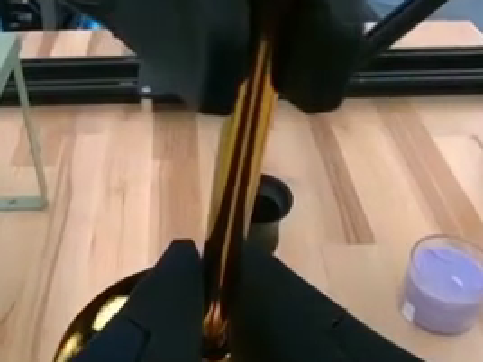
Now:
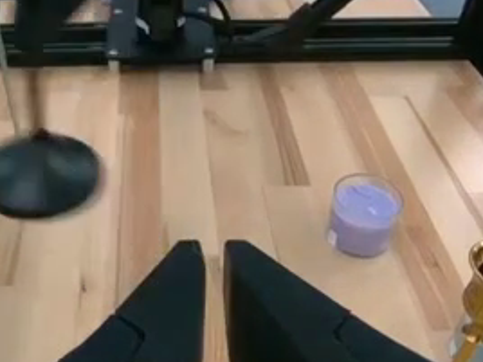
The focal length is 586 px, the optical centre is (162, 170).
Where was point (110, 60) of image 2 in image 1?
[143, 97]
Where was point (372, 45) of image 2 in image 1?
[431, 79]
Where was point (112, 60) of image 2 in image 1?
[145, 97]
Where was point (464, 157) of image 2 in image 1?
out of view
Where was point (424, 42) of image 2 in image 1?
out of view
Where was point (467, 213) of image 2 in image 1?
out of view
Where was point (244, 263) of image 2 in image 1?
on the gripper
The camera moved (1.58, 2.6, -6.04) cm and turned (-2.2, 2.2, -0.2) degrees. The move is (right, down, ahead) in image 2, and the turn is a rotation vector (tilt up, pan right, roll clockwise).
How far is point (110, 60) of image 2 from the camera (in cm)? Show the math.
Match in image 1: (143, 97)
Lens distortion: small
With the camera's turn undone = (143, 97) rotated by (2.2, -2.2, 0.2) degrees = (121, 74)
Shift in y = 74 - 60 = 14 px
Pixels from centre = 74 - 170 = -96 px
Depth = (focal length * move down - pixels from centre * move ahead) / shift = (586 * 2.6 - (-96) * (-6.04)) / 14 = (1523.6 - 579.84) / 14 = 943.76 / 14 = 67.4 cm
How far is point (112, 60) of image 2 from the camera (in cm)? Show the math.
Match in image 1: (145, 97)
Lens distortion: small
With the camera's turn undone = (145, 97) rotated by (2.2, -2.2, 0.2) degrees = (123, 74)
Shift in y = 74 - 60 = 14 px
Pixels from centre = 74 - 170 = -96 px
Depth = (focal length * move down - pixels from centre * move ahead) / shift = (586 * 2.6 - (-96) * (-6.04)) / 14 = (1523.6 - 579.84) / 14 = 943.76 / 14 = 67.4 cm
